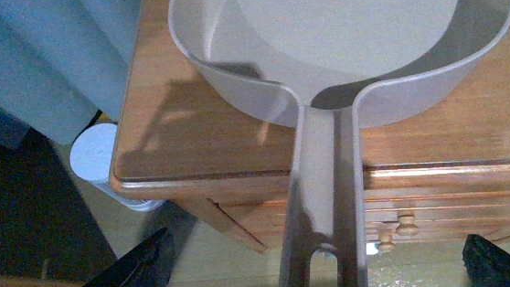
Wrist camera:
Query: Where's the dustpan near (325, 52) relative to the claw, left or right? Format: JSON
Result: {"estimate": "right"}
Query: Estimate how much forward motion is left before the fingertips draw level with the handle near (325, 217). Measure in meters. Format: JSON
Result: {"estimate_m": 0.048}
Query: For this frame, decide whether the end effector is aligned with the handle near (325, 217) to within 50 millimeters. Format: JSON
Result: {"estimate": true}
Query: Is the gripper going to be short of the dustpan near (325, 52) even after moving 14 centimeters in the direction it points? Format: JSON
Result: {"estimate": true}
